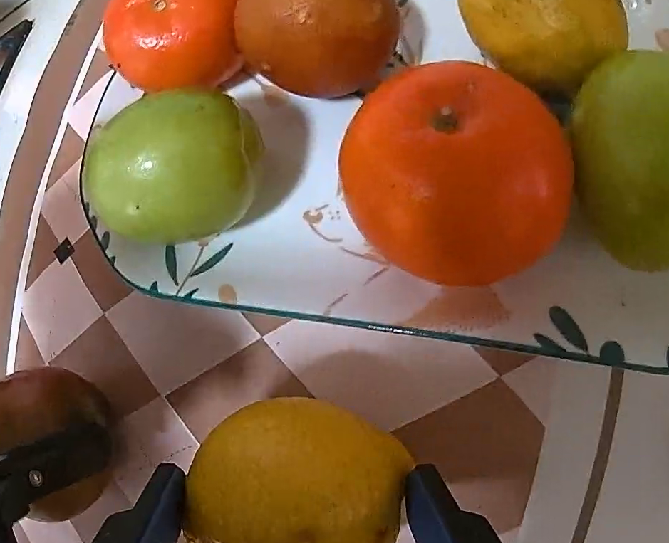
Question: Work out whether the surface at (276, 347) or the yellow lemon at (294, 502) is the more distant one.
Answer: the surface at (276, 347)

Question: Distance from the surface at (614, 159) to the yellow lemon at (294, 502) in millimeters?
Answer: 108 millimetres

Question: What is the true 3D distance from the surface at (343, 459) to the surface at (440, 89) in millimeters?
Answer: 89 millimetres

